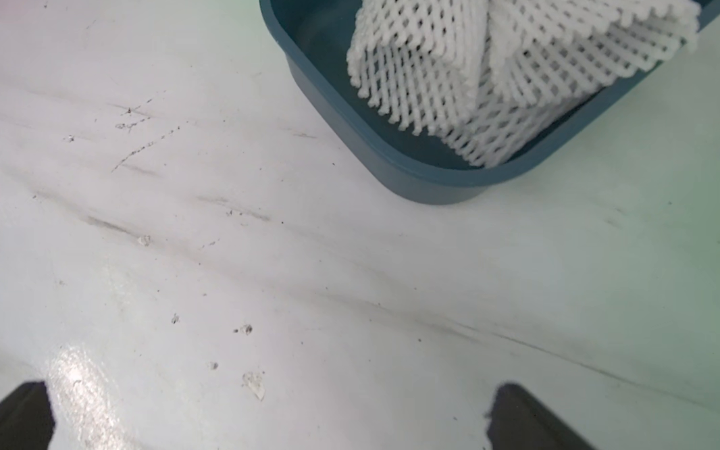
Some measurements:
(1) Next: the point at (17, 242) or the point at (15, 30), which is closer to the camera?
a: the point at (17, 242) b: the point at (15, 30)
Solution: a
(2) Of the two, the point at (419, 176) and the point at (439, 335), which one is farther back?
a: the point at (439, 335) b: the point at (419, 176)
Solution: a
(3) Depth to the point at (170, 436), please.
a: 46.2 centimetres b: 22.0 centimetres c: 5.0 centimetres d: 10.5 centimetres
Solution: b
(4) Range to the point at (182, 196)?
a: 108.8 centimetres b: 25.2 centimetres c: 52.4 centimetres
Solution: b
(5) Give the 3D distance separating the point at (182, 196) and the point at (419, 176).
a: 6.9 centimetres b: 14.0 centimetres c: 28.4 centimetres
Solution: b
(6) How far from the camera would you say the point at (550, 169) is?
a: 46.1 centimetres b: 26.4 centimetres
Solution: b
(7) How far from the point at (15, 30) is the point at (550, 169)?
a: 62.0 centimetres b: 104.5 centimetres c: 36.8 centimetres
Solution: c
